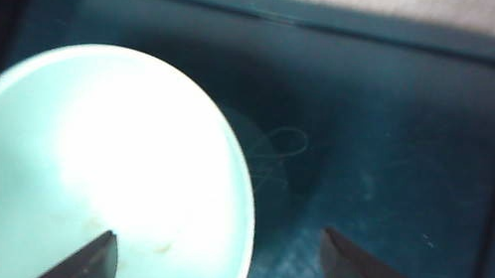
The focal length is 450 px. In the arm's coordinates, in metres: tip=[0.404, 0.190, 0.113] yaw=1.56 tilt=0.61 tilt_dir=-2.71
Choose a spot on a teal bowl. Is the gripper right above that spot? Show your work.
Teal bowl: at (90, 140)
Spot straight below the gripper: (240, 239)
Gap right in the image: about -0.080 m
Gap up in the image: about 0.041 m
Image right, in the arm's axes = (cos(yaw), sin(yaw)) = (cos(1.56), sin(1.56)) = (0.011, 1.000)
Image up, in the arm's axes = (-sin(yaw), cos(yaw)) = (-1.000, 0.011)
Move = gap right * image right + gap up * image up = -0.080 * (0.011, 1.000) + 0.041 * (-1.000, 0.011) = (-0.042, -0.080) m
Goal = tip + move = (0.404, 0.190) + (-0.042, -0.080) = (0.362, 0.110) m
Distance to move = sqrt((-0.042)^2 + (-0.080)^2) = 0.090 m
Lined up (within 0.02 m)? 0.090 >= 0.02, so no
